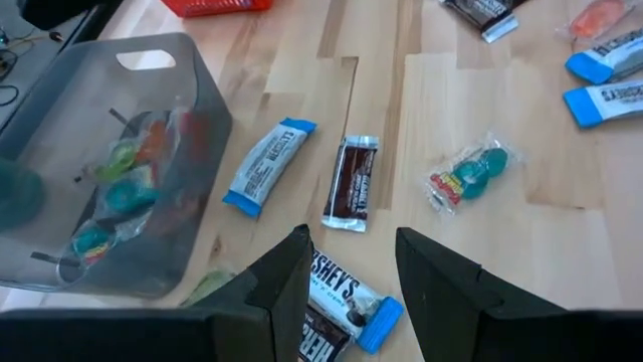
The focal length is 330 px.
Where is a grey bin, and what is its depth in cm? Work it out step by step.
Pixel: (63, 129)
Edge pixels: (8, 165), (218, 165)
Size in pixels = 218 − 8 = 210 px
Real size ≈ 19.0 cm
Distance from the camera = focal length × real size ÷ size in pixels = 330 × 19.0 ÷ 210 = 29.9 cm
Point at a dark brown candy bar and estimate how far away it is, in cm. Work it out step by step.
Pixel: (347, 204)
Edge pixels: (333, 179), (368, 184)
Size in pixels = √((368 − 333)² + (184 − 179)²) = 35 px
Real size ≈ 2.7 cm
Distance from the camera = focal length × real size ÷ size in pixels = 330 × 2.7 ÷ 35 = 25.5 cm
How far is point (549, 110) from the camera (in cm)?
24.0
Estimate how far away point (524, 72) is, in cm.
26.0
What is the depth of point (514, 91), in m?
0.255
